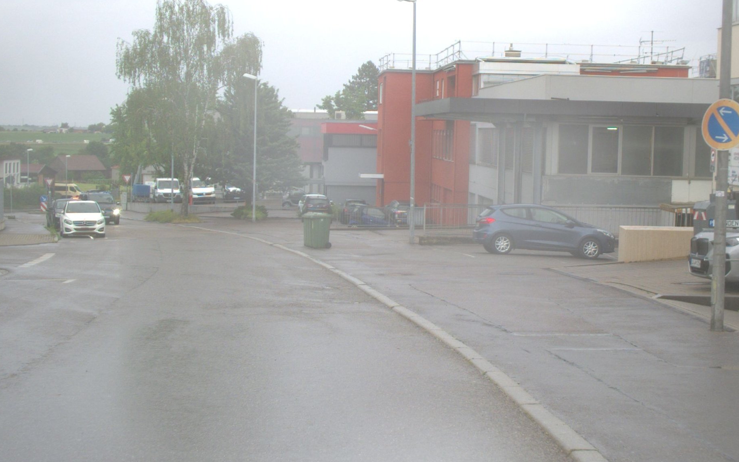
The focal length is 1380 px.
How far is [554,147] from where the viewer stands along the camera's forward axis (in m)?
53.5

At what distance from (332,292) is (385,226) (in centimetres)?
4092

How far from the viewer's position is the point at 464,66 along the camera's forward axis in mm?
77993

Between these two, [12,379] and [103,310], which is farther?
[103,310]

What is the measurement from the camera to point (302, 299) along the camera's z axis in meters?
22.7

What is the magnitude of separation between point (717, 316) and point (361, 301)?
5.97 metres

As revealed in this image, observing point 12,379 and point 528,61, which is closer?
point 12,379

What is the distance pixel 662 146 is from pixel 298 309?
35752 mm

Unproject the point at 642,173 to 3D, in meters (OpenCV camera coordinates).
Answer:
(10.55, -2.22, 53.49)

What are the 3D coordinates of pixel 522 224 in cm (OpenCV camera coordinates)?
(427, -18, 3859)

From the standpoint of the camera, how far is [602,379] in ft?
39.8

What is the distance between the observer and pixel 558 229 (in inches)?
1525

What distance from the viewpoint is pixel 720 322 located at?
17470mm

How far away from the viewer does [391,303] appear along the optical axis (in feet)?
70.5

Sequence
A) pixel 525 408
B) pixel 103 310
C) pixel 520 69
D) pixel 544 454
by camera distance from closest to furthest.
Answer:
pixel 544 454
pixel 525 408
pixel 103 310
pixel 520 69

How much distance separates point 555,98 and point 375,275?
89.3 ft

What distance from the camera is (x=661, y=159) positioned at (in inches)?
2101

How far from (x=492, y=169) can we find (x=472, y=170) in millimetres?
4366

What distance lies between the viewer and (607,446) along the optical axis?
862cm

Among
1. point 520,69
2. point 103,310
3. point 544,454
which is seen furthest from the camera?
point 520,69

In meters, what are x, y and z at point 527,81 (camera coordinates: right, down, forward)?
(6.82, -6.43, 59.80)

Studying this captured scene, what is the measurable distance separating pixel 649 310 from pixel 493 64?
53666mm

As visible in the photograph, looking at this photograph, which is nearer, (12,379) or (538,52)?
(12,379)
